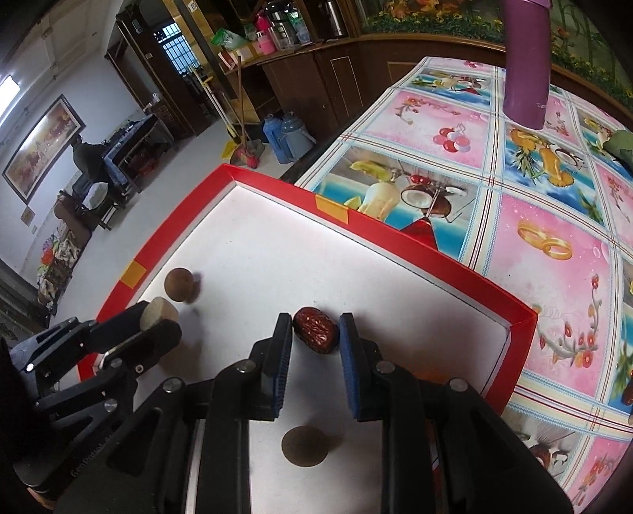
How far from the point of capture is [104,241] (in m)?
2.279

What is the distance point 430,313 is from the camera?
0.120 metres

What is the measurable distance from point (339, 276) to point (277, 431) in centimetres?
9.7

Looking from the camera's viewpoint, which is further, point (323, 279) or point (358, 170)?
point (358, 170)

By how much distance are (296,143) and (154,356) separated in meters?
1.470

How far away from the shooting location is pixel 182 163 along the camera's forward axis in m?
2.413

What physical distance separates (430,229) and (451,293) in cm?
5.2

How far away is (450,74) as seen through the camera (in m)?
0.269

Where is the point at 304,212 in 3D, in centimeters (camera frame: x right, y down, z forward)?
(-0.6, -3.4, 17.1)

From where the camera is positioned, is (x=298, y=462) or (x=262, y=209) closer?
(x=298, y=462)

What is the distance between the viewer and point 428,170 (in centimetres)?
18.0

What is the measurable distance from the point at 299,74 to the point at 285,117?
0.967ft

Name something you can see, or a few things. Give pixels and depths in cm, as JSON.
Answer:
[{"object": "wrinkled red date", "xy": [316, 330], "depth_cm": 11.8}]

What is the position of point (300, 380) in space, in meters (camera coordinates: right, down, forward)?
(-0.007, 0.064, 0.119)

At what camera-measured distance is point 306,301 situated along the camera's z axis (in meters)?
0.142

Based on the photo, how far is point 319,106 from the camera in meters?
1.202

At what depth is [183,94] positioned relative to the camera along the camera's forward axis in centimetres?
240.7

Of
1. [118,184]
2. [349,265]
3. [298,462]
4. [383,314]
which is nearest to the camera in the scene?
[298,462]
